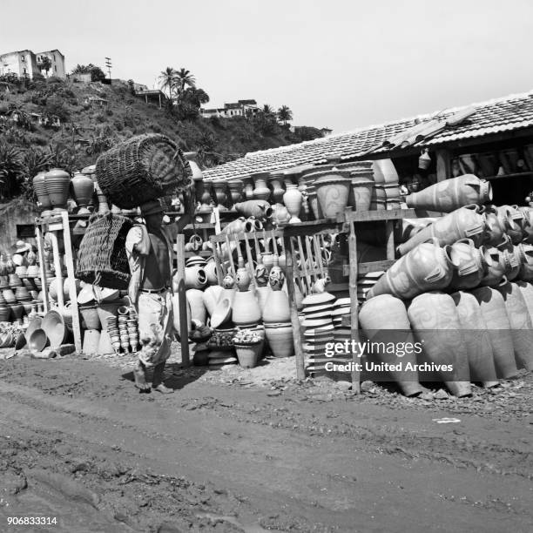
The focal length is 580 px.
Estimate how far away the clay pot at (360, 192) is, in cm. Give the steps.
Opposite edges: (363, 177), (358, 211)
Actual size ~ 32.4 cm
Size in the image = sqrt((363 - 358)**2 + (211 - 177)**2) = 34 px
Distance = focal length * actual size / size in the image = 580 * 32.4 / 34 = 552.7 cm
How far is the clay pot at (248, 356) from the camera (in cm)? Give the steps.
Opposite edges: (234, 346), (262, 346)
Actual size ~ 30.0 cm
Size in the image = 262 - 234 = 28 px
Distance = focal length * actual size / size in the image = 580 * 30.0 / 28 = 621.4 cm
